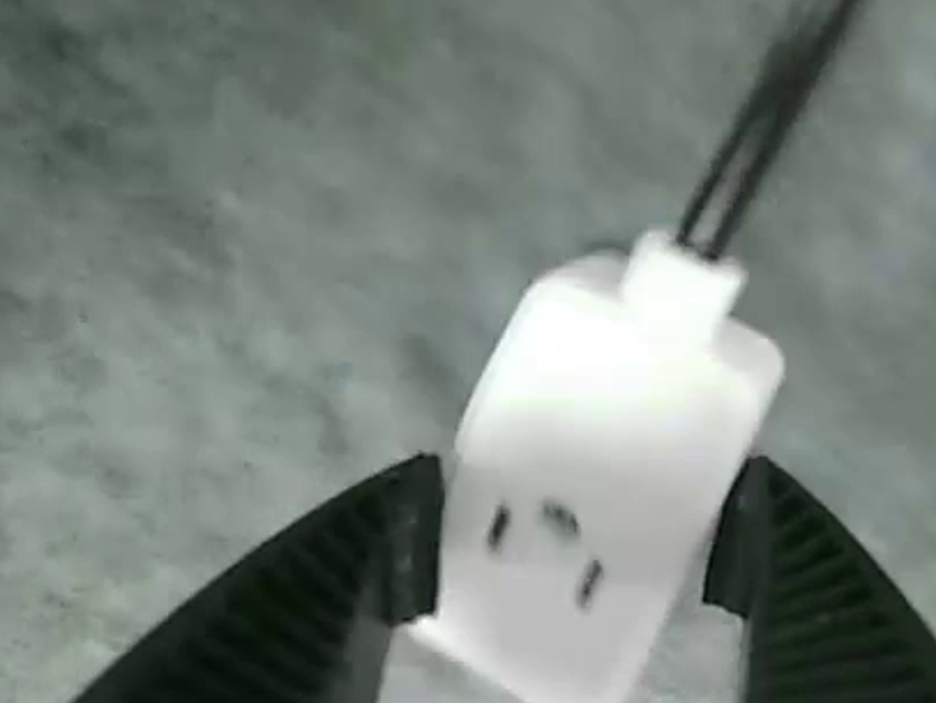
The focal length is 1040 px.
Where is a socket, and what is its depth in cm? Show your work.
Location: (614, 402)
Edge pixels: (469, 404), (712, 525)
Size in pixels = √((712 − 469)² + (525 − 404)²) = 271 px
Physical size ≈ 3.1 cm
Depth = focal length × physical size / size in pixels = 1040 × 3.1 / 271 = 11.9 cm
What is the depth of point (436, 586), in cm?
11.8
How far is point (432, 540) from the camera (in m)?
0.117
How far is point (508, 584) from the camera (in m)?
0.121
